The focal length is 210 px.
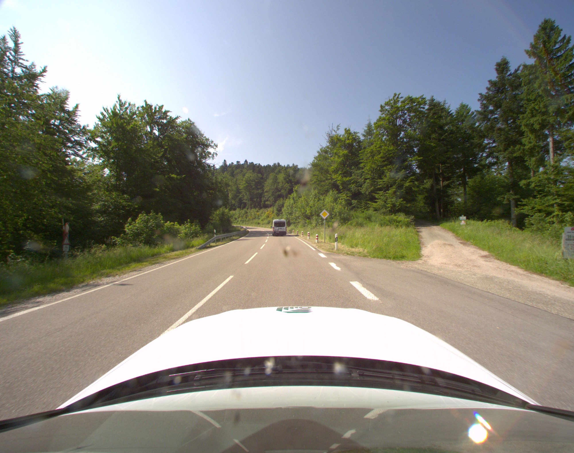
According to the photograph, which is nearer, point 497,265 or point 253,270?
point 253,270

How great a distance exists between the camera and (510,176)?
103ft

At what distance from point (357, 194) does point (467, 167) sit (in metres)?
26.7

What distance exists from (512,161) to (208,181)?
58148mm

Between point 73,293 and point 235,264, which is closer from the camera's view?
point 73,293

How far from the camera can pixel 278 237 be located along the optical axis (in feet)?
93.9

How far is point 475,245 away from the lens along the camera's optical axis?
1504 cm

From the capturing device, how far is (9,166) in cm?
1211

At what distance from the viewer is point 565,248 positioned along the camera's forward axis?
8032 mm

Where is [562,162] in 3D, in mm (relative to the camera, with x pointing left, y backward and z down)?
(-29377, -23271, -6708)

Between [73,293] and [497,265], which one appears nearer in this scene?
[73,293]

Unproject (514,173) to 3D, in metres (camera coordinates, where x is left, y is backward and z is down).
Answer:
(-34.69, -33.27, -7.89)

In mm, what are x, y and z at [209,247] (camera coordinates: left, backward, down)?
(6297, -16659, 1694)

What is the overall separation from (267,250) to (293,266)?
219 inches

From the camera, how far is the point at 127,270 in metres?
8.69

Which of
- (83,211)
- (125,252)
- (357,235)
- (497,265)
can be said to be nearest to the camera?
(497,265)

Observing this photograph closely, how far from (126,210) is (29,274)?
20807 millimetres

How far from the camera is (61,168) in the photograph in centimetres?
2218

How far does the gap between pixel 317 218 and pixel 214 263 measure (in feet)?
87.7

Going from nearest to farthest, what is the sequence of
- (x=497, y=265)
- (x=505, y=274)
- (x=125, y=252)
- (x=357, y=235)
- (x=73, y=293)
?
1. (x=73, y=293)
2. (x=505, y=274)
3. (x=497, y=265)
4. (x=125, y=252)
5. (x=357, y=235)

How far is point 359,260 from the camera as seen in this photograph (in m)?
9.54

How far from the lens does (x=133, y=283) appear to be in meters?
6.49

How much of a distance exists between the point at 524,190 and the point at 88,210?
5399cm
